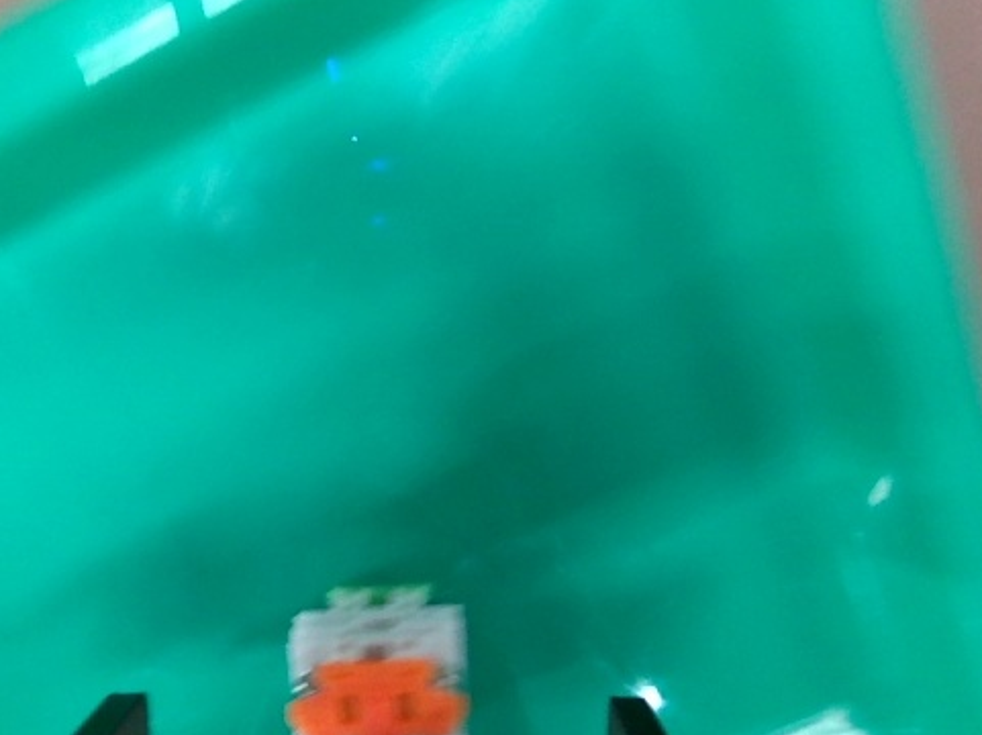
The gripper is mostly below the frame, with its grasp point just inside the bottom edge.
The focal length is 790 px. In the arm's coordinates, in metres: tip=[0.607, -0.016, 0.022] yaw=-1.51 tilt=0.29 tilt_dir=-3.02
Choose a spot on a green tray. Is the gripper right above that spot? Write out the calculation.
Green tray: pixel (509, 264)
Going straight down, the gripper lands at: (381, 716)
Gap right in the image ≈ 0.029 m
Gap up in the image ≈ 0.087 m
Image right, in the arm's axes = (cos(yaw), sin(yaw)) = (cos(-1.51), sin(-1.51)) = (0.061, -0.998)
Image up, in the arm's axes = (-sin(yaw), cos(yaw)) = (0.998, 0.061)
Move = gap right × image right + gap up × image up = 0.029 × (0.061, -0.998) + 0.087 × (0.998, 0.061) = (0.089, -0.024) m
Target = tip + move = (0.607, -0.016) + (0.089, -0.024) = (0.696, -0.040) m
Distance to move = √(0.089² + (-0.024)²) = 0.092 m
Lined up (within 0.02 m)? 0.092 ≥ 0.02, so no
